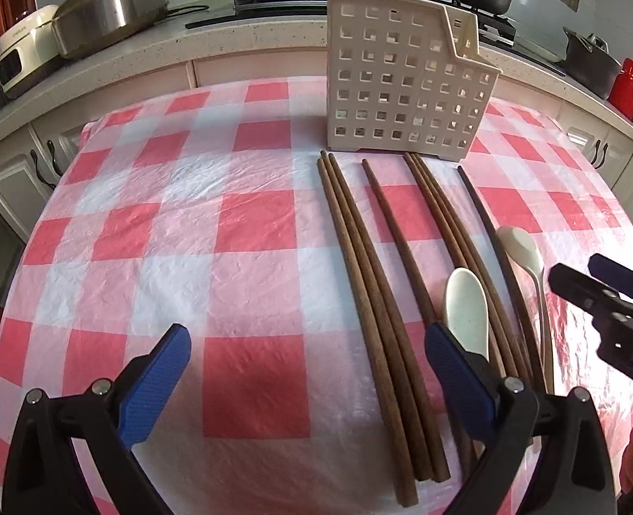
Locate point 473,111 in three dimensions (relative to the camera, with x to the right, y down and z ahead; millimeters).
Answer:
(142, -129, 201)

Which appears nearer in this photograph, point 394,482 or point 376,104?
point 394,482

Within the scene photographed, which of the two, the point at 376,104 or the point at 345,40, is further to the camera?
the point at 376,104

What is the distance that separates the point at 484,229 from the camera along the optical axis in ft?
0.663

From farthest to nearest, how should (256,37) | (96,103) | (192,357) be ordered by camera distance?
(96,103)
(256,37)
(192,357)

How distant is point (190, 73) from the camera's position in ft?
1.086

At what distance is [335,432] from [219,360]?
0.074 meters

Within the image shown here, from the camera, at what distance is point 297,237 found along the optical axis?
194 millimetres

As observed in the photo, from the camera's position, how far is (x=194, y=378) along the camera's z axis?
138 mm

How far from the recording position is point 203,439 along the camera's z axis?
11.8 centimetres

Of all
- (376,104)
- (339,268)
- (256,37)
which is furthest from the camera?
(256,37)

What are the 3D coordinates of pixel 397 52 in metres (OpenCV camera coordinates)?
(0.062, -0.152, 0.165)

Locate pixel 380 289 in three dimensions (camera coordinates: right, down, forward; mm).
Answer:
(39, 20, 171)

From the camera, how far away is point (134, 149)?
0.262 m

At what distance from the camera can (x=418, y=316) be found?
16.2cm

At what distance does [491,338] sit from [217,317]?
0.167m

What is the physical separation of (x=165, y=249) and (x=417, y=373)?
184 millimetres

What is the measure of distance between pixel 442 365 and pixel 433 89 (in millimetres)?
206

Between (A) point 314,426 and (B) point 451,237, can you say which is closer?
(A) point 314,426

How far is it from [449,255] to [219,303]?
0.158m

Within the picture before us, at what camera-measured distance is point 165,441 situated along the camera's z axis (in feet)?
0.376

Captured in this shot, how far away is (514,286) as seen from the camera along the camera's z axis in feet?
0.552

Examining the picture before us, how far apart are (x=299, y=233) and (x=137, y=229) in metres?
0.132
